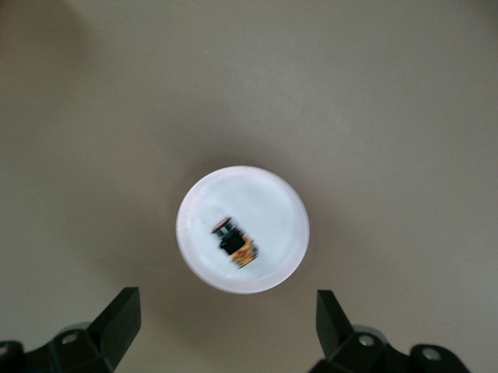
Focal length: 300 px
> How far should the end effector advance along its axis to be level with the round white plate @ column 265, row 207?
The approach-axis offset between the TCP and the round white plate @ column 265, row 207 is 26.0 cm.
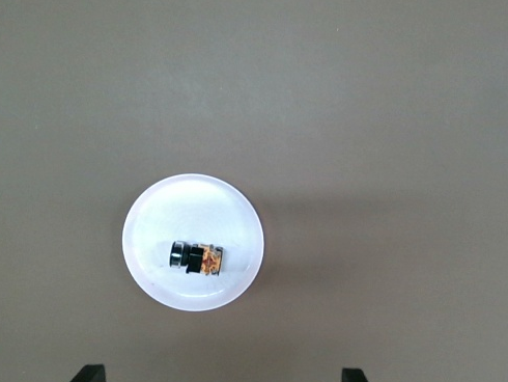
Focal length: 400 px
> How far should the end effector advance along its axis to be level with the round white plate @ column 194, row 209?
The approach-axis offset between the TCP and the round white plate @ column 194, row 209 is 37.3 cm.
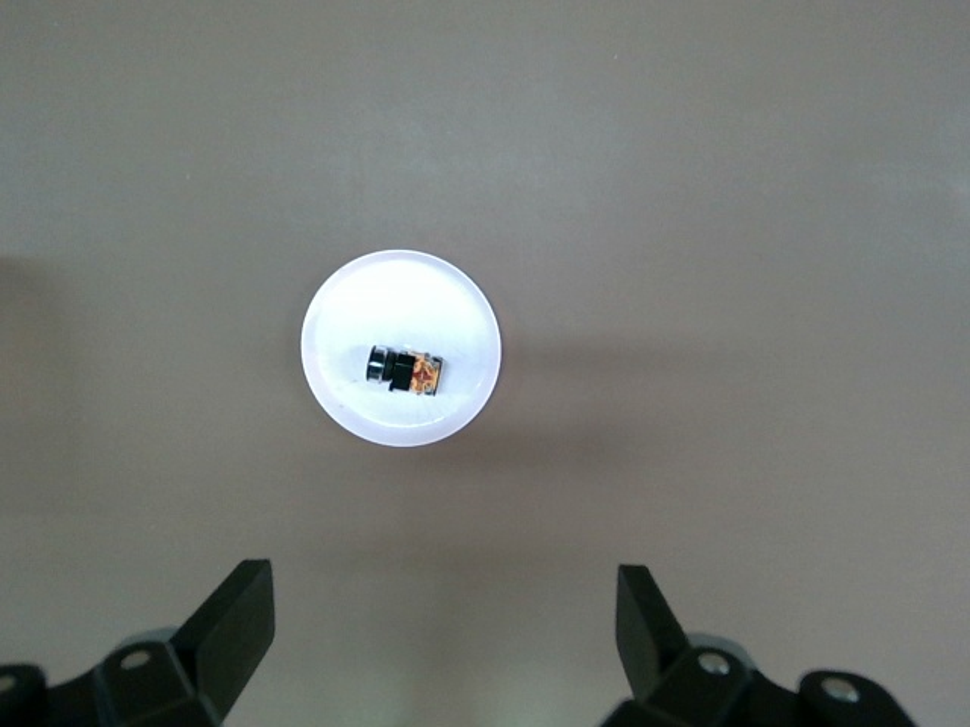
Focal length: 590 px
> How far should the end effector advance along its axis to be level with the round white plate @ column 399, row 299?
The approach-axis offset between the TCP and the round white plate @ column 399, row 299 is 39.4 cm.
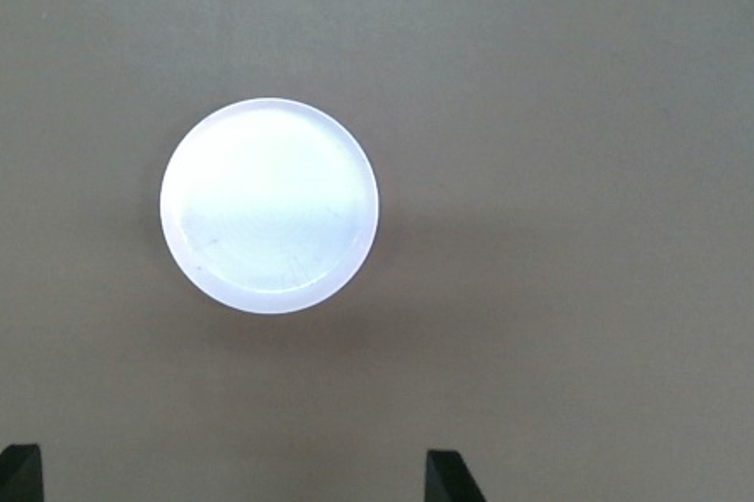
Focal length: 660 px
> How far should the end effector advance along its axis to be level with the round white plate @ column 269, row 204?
The approach-axis offset between the TCP and the round white plate @ column 269, row 204 is 40.7 cm.
